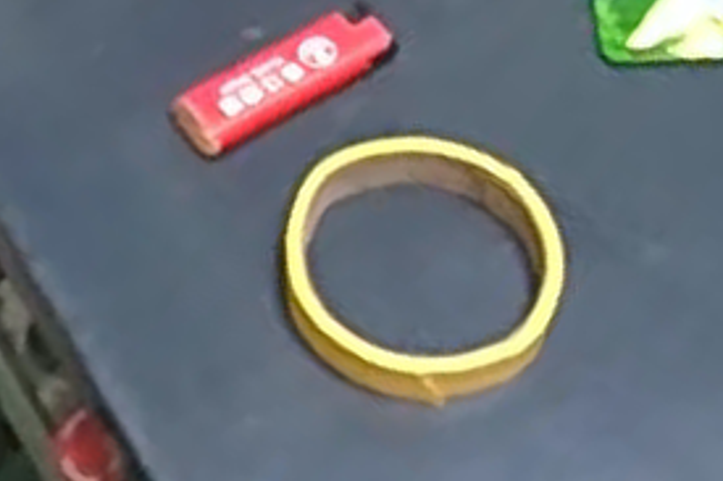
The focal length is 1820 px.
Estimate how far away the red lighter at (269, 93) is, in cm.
63.4
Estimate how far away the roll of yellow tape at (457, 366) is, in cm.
59.5
